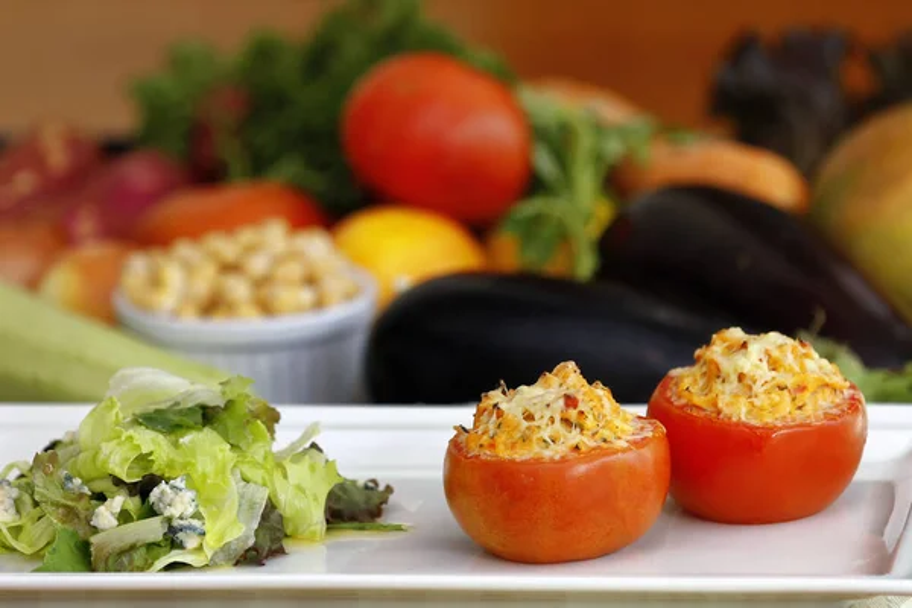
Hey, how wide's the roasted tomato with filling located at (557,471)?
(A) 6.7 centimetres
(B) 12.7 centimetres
A
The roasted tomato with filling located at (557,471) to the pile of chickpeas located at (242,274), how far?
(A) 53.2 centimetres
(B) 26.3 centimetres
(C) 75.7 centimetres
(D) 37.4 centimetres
B
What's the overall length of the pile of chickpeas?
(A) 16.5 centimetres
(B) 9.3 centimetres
B
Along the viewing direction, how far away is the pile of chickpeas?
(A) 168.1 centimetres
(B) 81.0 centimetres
B
